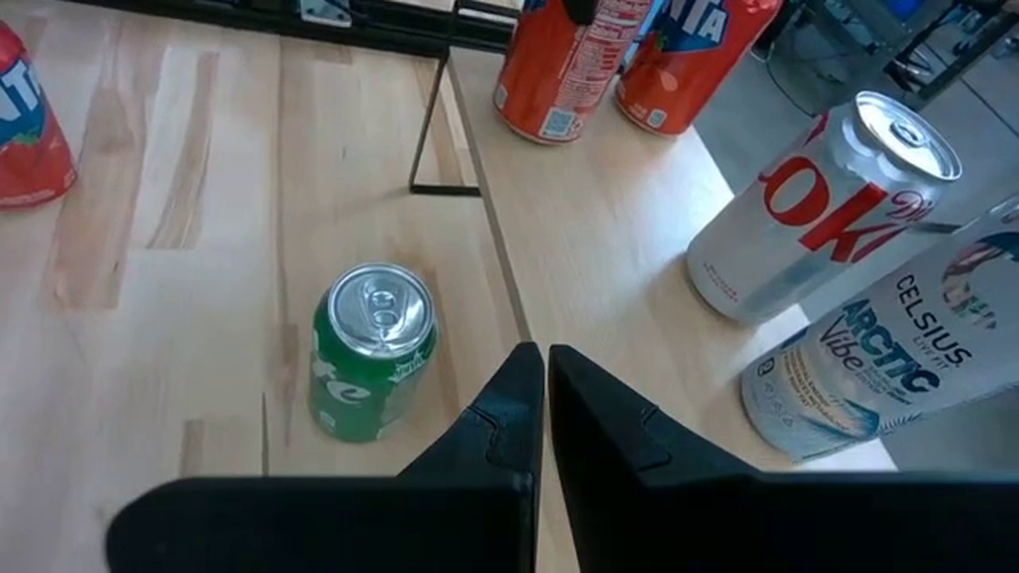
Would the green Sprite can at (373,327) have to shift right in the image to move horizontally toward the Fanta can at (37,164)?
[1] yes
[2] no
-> 2
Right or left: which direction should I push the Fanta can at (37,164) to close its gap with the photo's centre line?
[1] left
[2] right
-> 2
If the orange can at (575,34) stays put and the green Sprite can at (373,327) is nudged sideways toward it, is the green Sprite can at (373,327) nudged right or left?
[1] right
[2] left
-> 1
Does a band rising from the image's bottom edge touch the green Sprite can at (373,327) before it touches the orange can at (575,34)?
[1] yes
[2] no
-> 1
